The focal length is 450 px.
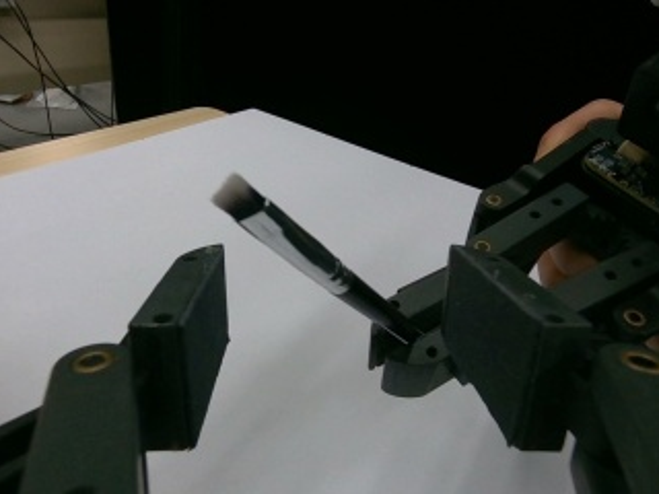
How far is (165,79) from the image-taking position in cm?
133.9

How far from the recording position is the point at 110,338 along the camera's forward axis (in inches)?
9.86

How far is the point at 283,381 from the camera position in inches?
9.89

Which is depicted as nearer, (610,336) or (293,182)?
(610,336)

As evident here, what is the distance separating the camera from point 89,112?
144.0 cm

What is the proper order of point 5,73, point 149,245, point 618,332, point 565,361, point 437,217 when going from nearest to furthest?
point 565,361 < point 618,332 < point 149,245 < point 437,217 < point 5,73

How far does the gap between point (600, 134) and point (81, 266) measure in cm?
30.2

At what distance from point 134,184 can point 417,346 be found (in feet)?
1.171

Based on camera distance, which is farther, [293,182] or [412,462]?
[293,182]

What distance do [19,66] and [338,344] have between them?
161.4cm

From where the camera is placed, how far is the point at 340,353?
0.279 m

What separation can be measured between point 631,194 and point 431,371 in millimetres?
90

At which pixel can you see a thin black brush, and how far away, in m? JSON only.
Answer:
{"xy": [311, 256], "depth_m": 0.075}

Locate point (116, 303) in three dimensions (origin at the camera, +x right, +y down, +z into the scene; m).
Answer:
(-0.135, 0.036, 0.275)

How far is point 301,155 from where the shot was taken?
52.8 centimetres

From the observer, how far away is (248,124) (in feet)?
1.919

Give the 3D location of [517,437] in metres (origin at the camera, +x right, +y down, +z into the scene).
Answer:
(0.032, 0.033, 0.078)

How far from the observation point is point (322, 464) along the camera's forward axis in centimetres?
21.5
